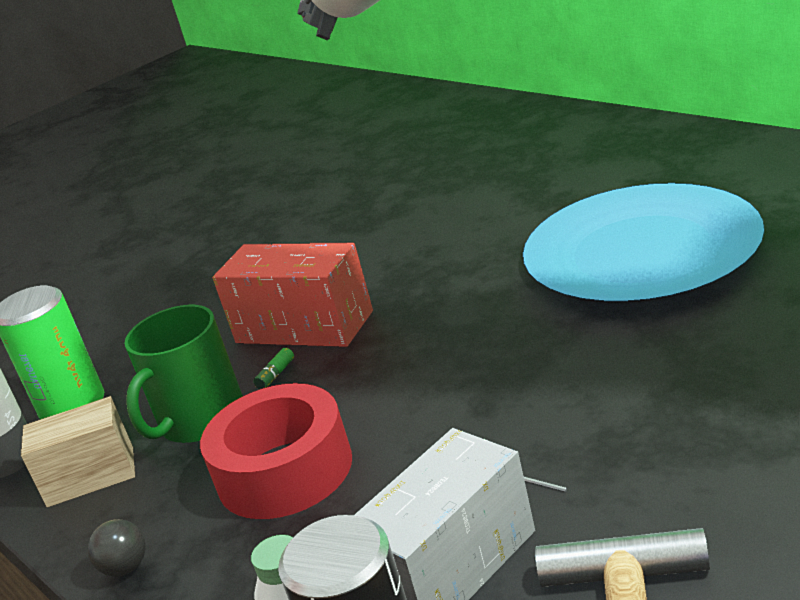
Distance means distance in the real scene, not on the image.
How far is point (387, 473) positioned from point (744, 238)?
1.382ft

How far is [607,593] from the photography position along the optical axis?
0.708m

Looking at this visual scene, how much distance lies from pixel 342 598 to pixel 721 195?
0.683 metres

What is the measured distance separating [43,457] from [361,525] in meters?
0.393

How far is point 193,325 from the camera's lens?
3.357ft

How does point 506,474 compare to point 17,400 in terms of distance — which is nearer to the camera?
point 506,474

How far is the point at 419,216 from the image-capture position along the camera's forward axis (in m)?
1.287

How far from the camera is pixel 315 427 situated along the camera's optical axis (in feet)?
2.908

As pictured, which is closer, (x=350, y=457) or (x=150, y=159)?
(x=350, y=457)

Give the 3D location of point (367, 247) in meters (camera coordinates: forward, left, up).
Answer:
(1.249, 0.036, 0.059)

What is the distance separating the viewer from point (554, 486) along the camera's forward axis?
831 millimetres

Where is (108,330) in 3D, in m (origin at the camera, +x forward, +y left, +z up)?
(1.217, 0.318, -0.033)

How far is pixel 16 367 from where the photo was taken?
1043 millimetres

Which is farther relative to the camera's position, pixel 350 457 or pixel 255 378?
pixel 255 378

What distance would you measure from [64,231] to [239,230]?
0.926 feet

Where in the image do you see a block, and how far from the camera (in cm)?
(78, 451), 94.3 cm

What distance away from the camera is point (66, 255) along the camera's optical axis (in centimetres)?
142.2

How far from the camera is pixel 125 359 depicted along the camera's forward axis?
3.782ft
